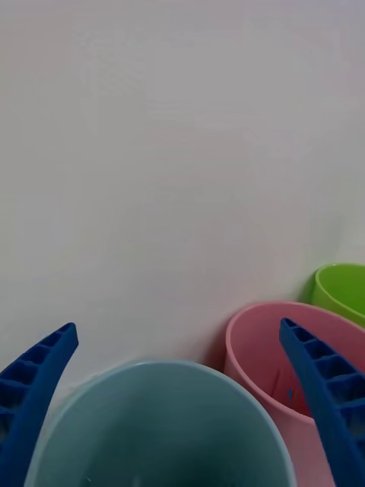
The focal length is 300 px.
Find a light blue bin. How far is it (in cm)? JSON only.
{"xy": [161, 423], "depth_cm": 27.6}
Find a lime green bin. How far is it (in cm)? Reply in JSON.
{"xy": [344, 290], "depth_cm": 48.5}
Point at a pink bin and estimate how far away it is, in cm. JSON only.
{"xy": [255, 354], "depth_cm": 37.4}
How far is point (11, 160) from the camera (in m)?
0.161
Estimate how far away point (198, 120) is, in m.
0.228
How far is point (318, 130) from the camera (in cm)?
33.1
